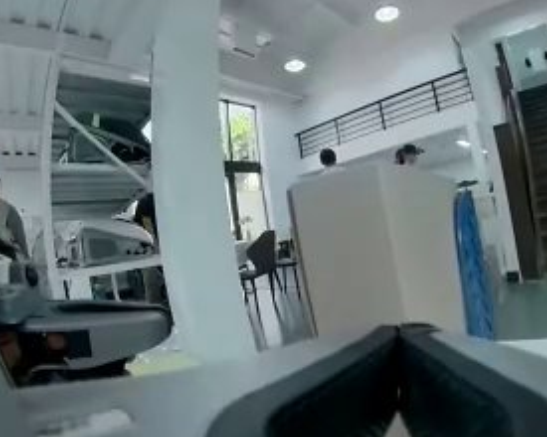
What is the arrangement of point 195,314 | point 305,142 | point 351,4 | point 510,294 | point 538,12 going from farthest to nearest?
point 305,142 > point 351,4 > point 538,12 > point 510,294 > point 195,314

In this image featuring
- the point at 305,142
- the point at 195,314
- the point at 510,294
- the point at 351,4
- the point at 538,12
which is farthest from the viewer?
the point at 305,142

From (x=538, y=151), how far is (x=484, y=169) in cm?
248.5

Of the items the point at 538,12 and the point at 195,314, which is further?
the point at 538,12

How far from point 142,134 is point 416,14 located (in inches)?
292.90

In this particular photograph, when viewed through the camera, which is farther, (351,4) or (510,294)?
(351,4)

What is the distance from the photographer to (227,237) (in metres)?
1.414

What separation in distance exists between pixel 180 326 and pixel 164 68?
1138 mm

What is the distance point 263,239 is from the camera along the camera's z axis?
3.192 meters

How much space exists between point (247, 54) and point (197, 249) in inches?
270.55

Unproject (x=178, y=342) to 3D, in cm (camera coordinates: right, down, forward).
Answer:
(-46.5, 57.0, 146.4)

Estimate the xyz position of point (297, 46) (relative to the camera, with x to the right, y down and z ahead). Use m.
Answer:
(0.384, -4.788, 7.831)

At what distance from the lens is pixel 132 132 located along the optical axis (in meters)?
1.509

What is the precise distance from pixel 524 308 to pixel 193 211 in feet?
6.422

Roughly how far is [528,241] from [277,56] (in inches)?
317.79

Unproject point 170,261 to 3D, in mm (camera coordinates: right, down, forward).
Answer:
(-441, 181, 1365)

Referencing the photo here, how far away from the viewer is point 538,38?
4.709 metres

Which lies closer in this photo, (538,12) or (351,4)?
(538,12)

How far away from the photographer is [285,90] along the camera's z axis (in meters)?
8.722

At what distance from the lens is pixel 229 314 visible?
1374 mm

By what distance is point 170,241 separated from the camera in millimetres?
1341

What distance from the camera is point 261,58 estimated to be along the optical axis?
8044 mm

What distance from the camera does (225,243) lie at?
55.45 inches
